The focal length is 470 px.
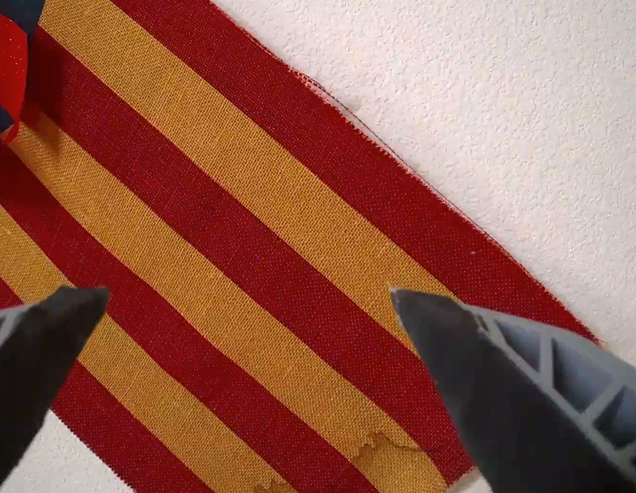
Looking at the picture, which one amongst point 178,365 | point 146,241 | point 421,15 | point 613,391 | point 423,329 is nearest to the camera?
point 613,391

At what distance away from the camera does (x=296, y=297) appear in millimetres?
334

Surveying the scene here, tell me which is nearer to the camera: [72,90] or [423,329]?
[423,329]

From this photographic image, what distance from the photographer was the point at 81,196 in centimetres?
32.6

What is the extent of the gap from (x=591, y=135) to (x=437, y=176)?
0.333 feet

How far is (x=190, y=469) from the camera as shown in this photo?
0.366 m

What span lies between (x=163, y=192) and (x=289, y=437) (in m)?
0.207

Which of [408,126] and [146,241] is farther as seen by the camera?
[146,241]

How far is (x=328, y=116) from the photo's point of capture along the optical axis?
0.963 ft

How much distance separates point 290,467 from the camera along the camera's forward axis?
14.40 inches

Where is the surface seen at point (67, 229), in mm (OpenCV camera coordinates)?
(-191, -9, 335)

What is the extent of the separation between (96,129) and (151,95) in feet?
0.165

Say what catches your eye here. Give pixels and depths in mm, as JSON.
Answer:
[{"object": "striped wall flag", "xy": [205, 200], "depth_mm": 321}]

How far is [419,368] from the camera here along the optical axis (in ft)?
1.118

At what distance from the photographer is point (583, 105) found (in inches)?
11.47

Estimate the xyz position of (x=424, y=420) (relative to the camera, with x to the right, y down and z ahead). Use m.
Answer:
(0.077, 0.125, 0.347)

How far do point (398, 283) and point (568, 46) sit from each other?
188 mm

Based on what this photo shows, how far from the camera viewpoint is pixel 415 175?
1.008ft
